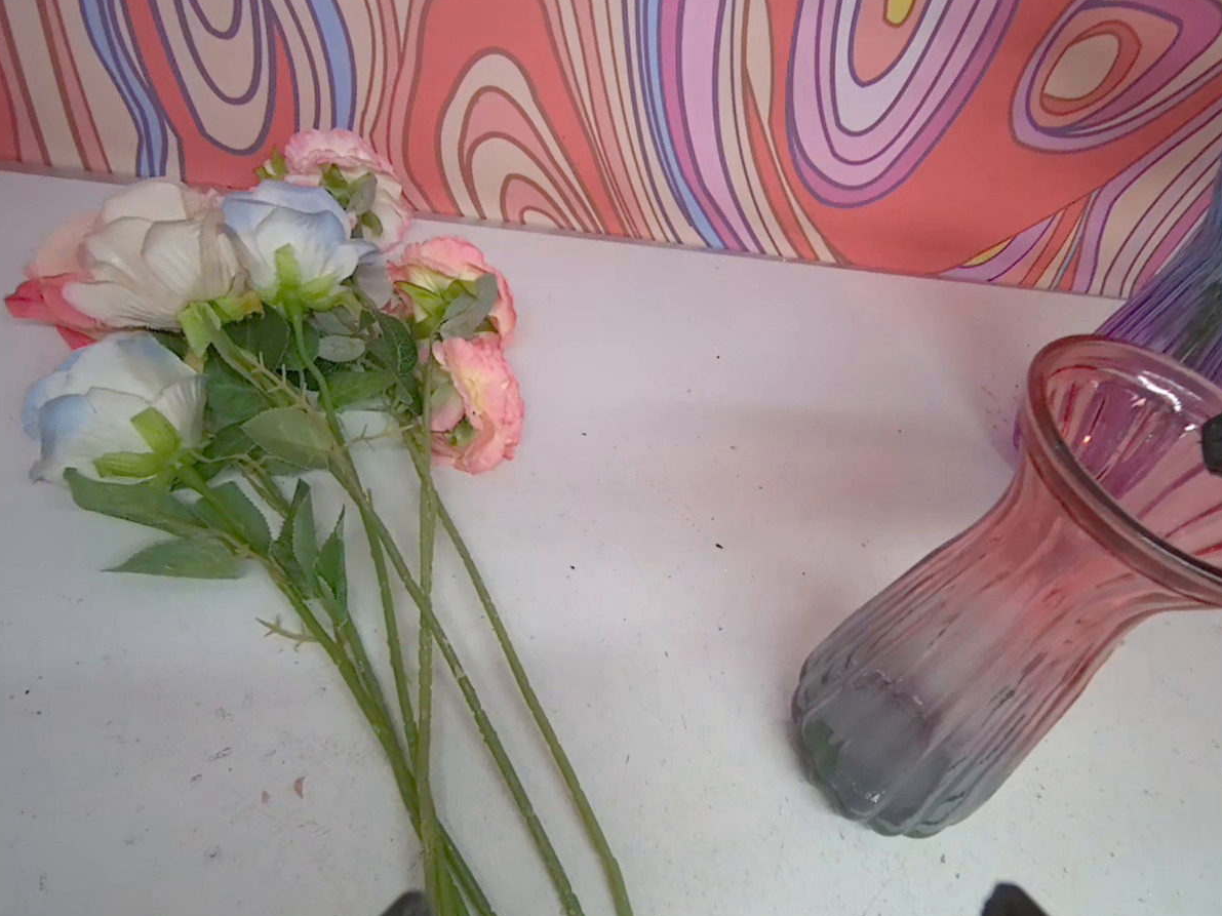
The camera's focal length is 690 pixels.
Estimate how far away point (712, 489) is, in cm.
44.7
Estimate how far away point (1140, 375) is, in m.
0.24
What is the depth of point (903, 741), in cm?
29.5
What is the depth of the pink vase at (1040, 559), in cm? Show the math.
Physical span ≈ 19.9 cm
Opposite edges: (793, 719), (1200, 457)
Apparent span = √((1200 − 793)² + (719 − 457)²) = 484 px
Distance = focal length × physical span ÷ apparent span = 690 × 19.9 ÷ 484 = 28.4 cm
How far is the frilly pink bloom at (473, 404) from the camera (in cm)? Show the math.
Physical span ≈ 4.2 cm
Opposite edges: (445, 404), (522, 404)
Apparent span = 522 − 445 = 77 px
Distance = focal length × physical span ÷ apparent span = 690 × 4.2 ÷ 77 = 37.6 cm
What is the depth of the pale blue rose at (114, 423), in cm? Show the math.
Physical span ≈ 6.0 cm
Opposite edges: (110, 336), (117, 474)
Apparent span = √((117 − 110)² + (474 − 336)²) = 138 px
Distance = focal length × physical span ÷ apparent span = 690 × 6.0 ÷ 138 = 30.0 cm
